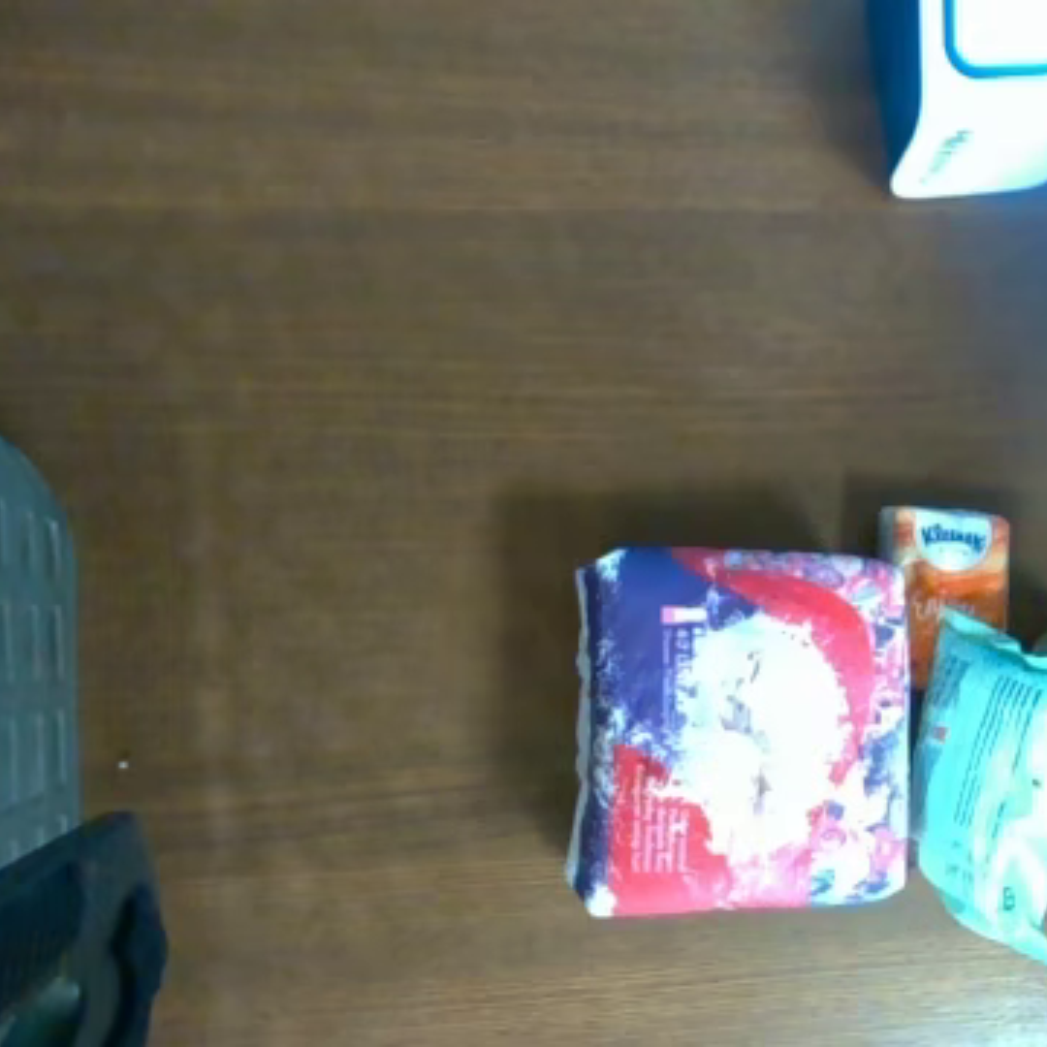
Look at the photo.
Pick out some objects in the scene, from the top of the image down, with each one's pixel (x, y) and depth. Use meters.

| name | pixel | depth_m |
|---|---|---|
| orange small box | [958, 559] | 0.399 |
| pink plastic-wrapped pack | [743, 728] | 0.343 |

